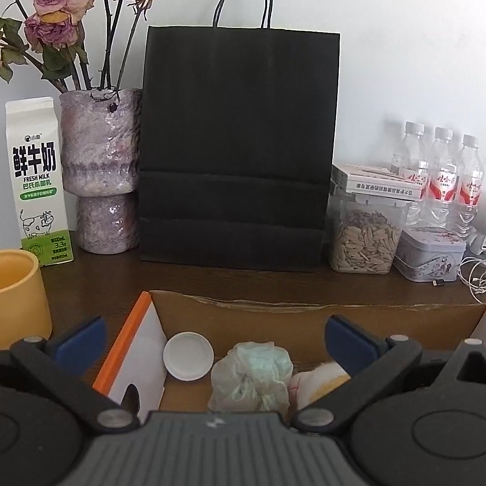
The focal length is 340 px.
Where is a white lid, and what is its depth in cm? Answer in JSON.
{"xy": [189, 353], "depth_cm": 26.6}
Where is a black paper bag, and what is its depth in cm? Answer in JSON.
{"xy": [240, 106], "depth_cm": 41.1}
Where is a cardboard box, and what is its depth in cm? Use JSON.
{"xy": [132, 376], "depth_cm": 21.0}
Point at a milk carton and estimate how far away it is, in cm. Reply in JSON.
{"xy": [33, 143], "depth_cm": 38.6}
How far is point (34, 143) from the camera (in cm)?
38.6
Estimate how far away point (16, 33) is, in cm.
36.9
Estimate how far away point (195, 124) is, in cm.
42.3
